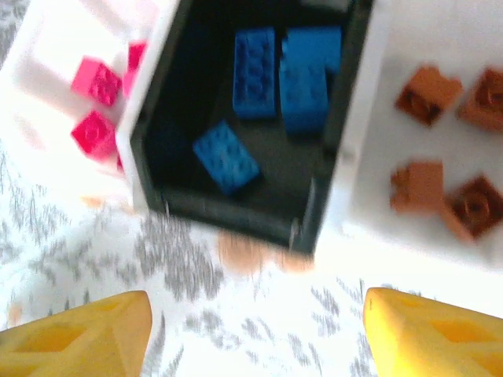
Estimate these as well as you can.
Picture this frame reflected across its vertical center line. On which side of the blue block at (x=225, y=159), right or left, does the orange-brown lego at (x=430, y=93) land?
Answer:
left
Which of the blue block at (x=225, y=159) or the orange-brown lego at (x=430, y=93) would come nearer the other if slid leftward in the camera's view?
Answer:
the orange-brown lego
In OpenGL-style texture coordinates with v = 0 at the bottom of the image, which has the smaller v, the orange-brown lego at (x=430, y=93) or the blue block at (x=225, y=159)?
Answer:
the blue block
